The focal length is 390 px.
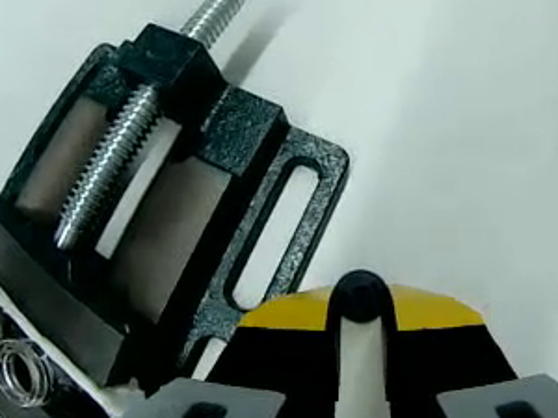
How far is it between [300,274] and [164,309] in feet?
0.159

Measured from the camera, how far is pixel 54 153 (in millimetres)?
133

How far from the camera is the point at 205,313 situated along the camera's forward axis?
13.3 centimetres

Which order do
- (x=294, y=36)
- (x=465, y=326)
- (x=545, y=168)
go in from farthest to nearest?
(x=294, y=36), (x=545, y=168), (x=465, y=326)

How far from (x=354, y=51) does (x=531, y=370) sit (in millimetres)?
156

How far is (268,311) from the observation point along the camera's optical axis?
4.05 inches

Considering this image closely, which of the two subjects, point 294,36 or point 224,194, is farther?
point 294,36

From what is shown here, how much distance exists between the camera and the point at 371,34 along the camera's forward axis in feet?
0.539

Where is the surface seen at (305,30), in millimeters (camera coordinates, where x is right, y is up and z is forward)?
(11, 82, 168)

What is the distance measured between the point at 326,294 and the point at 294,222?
0.126ft

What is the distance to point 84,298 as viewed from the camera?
0.103m

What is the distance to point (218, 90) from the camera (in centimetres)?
13.5

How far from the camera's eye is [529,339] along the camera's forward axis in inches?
4.83

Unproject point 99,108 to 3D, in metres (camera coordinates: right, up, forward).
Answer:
(-0.070, 0.034, 0.137)

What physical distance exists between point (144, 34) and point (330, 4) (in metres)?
0.097

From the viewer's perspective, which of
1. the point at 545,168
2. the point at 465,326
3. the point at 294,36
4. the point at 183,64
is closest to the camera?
the point at 465,326

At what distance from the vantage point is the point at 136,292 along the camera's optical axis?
117 mm

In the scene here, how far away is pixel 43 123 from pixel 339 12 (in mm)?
155

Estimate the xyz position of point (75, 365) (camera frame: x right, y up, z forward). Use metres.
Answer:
(-0.059, -0.047, 0.095)

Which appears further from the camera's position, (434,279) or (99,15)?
(99,15)

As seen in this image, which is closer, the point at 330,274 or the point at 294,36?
the point at 330,274

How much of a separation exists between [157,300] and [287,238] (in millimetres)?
52

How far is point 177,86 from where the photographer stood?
4.76 inches
